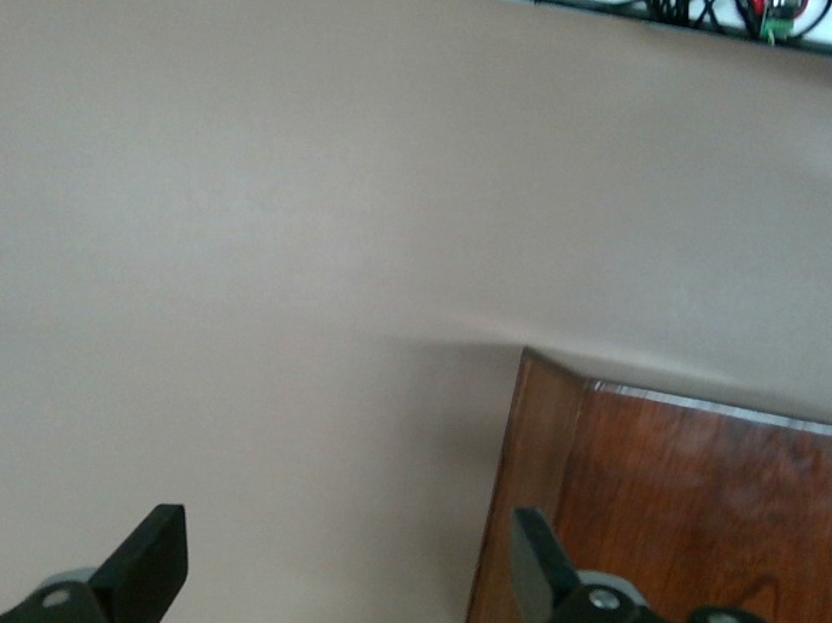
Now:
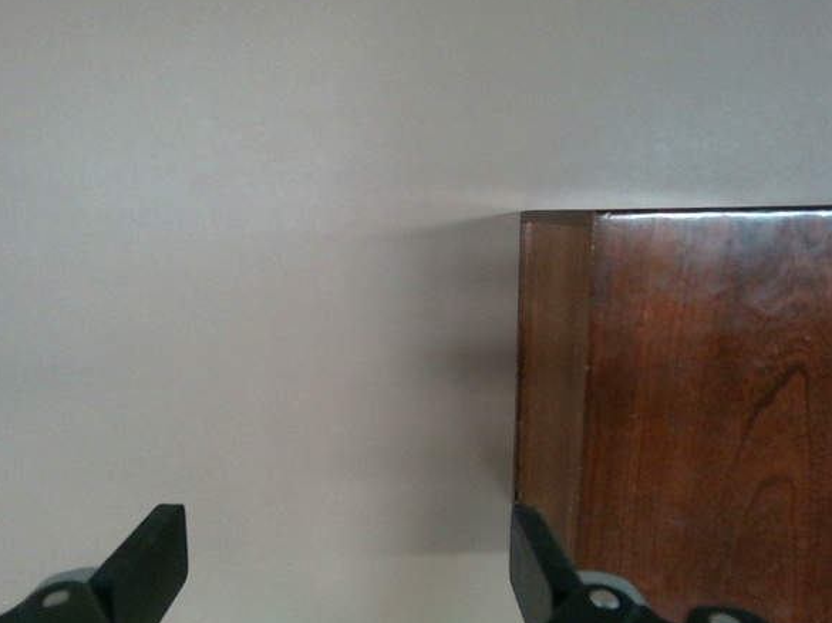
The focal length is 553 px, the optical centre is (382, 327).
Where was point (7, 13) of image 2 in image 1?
[90, 68]
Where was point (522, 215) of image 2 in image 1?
[524, 352]
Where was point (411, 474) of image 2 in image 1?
[363, 583]
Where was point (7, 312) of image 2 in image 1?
[9, 332]
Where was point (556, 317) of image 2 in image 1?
[535, 466]
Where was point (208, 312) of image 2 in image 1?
[200, 375]
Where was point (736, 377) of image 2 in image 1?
[703, 575]
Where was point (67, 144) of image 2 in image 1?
[109, 191]
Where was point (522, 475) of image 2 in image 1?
[475, 613]
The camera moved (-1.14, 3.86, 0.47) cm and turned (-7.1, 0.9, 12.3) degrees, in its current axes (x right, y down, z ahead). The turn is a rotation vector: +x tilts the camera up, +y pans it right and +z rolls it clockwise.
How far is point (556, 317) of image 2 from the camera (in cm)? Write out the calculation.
Same point in image 1: (535, 466)
Lens distortion: small
Corrected for the turn = (535, 466) rotated by (7.1, -0.9, -12.3) degrees = (541, 361)
Shift in y = 361 - 317 = 44 px
Pixels from centre = 361 - 327 = 34 px
Depth = (focal length × move down - pixels from centre × move ahead) / shift = (553 × 3.86 - 34 × 0.47) / 44 = (2134.58 - 15.98) / 44 = 2118.6 / 44 = 48.1 cm
